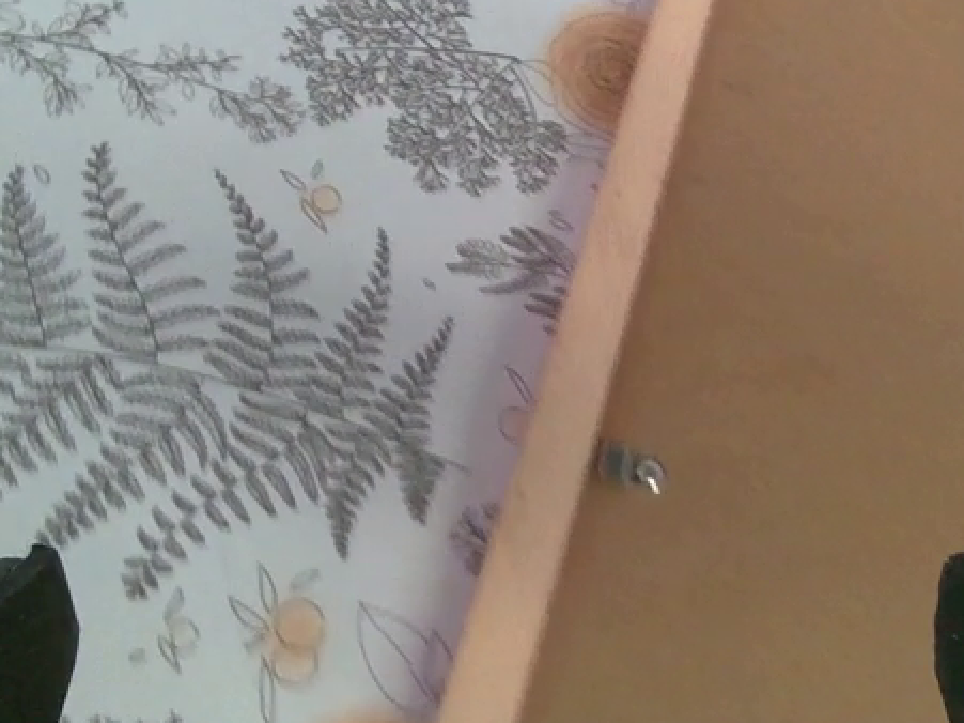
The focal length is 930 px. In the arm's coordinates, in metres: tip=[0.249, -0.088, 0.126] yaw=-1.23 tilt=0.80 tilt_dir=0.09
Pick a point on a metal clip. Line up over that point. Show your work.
Metal clip: pixel (627, 469)
Going straight down, the gripper lands at: (370, 598)
Offset right in the picture ≈ 0.059 m
Offset up in the picture ≈ 0.028 m
Picture right, in the arm's axes = (cos(yaw), sin(yaw)) = (cos(-1.23), sin(-1.23)) = (0.334, -0.942)
Picture up, in the arm's axes = (-sin(yaw), cos(yaw)) = (0.942, 0.334)
Move = offset right · picture right + offset up · picture up = 0.059 · (0.334, -0.942) + 0.028 · (0.942, 0.334) = (0.046, -0.046) m
Goal = tip + move = (0.249, -0.088) + (0.046, -0.046) = (0.295, -0.134) m
Length of the move = √(0.046² + (-0.046)²) = 0.065 m
Lined up before moving (within 0.02 m)? 0.065 ≥ 0.02, so no
